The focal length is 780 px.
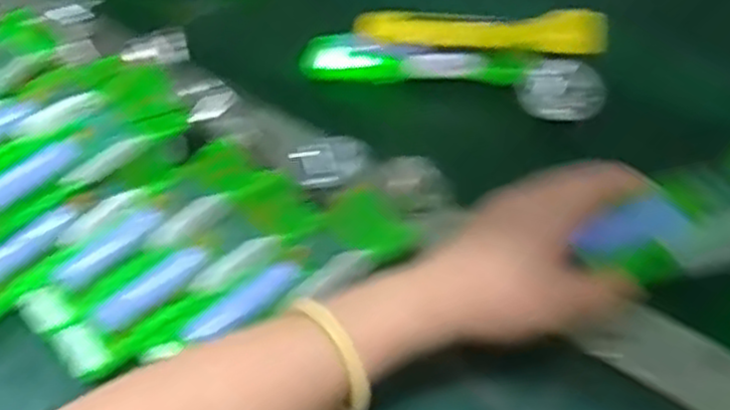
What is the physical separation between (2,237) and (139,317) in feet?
0.393

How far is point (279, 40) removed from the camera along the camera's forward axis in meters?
0.822

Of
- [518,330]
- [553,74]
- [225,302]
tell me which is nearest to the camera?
[518,330]

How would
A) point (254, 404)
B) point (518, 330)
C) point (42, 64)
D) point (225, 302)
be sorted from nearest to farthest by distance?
1. point (254, 404)
2. point (518, 330)
3. point (225, 302)
4. point (42, 64)

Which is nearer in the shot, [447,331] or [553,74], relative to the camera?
[447,331]

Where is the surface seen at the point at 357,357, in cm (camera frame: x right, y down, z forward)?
(-0.3, 7.0, 36.1)

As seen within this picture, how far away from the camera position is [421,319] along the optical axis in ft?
1.206

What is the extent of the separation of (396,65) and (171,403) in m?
0.347

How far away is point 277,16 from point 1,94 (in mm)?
309

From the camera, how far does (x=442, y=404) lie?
0.407m

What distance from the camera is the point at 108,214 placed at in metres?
0.491

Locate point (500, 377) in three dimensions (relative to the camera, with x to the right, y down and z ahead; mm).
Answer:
(72, 91, 414)

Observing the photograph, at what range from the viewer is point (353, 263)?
1.446 feet

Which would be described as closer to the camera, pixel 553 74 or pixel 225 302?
pixel 225 302

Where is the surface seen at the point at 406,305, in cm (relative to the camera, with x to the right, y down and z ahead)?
(2.0, 4.8, 36.8)

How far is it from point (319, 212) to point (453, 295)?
0.137 meters

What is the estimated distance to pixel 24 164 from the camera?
0.494 meters

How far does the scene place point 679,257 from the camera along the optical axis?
15.50 inches

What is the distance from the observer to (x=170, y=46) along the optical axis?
1.951ft

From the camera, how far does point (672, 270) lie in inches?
15.56

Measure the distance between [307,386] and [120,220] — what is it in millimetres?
202

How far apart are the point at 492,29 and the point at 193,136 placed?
23.6 centimetres

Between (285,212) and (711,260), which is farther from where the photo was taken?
(285,212)
